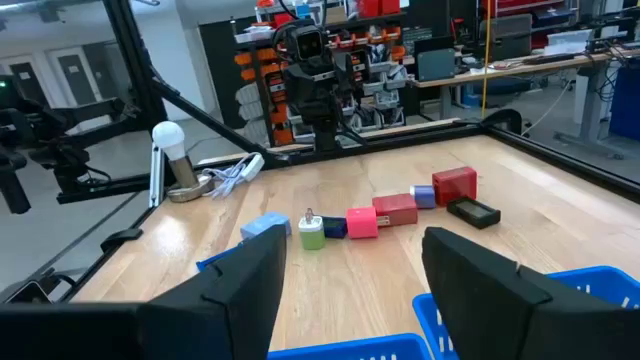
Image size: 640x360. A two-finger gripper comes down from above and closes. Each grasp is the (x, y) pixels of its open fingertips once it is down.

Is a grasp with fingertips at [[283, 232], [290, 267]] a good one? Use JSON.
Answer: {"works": false, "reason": "misses"}

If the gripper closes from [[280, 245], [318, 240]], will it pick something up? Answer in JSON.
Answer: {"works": false, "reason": "finger_hits_object"}

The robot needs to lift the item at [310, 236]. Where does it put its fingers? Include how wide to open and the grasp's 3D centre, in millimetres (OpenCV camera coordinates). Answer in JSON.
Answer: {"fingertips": [[294, 235], [332, 230]], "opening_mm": 52, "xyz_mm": [-11, 70, 441]}

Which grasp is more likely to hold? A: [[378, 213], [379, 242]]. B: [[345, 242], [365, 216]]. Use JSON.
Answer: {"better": "B", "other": "blocked"}

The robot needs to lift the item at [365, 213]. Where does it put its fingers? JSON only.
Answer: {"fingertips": [[337, 231], [388, 227]]}

